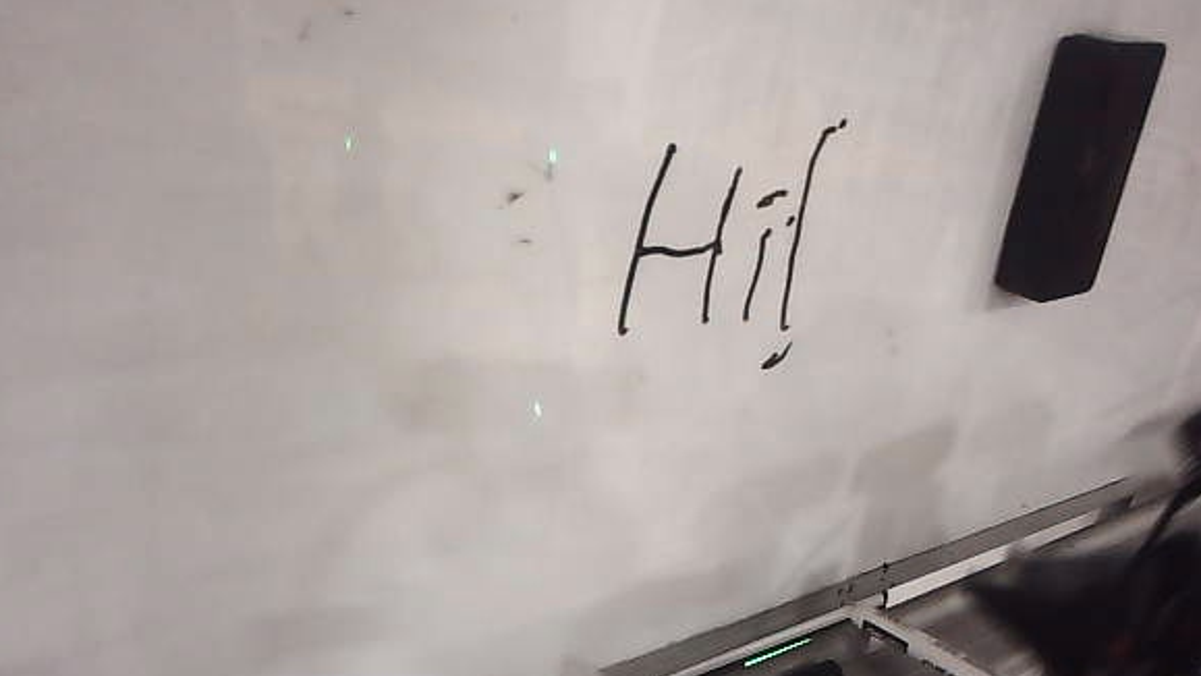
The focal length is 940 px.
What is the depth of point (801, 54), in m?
0.35
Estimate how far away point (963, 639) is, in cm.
56.0
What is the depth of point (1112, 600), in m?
0.39
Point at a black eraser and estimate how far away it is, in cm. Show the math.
Position in the image: (1077, 166)
Opposite edges: (1036, 301), (1113, 40)
Size in pixels = √((1113 - 1036)² + (301 - 40)²) = 272 px
Physical size ≈ 12.7 cm
Distance = focal length · physical size / size in pixels = 940 · 12.7 / 272 = 43.9 cm
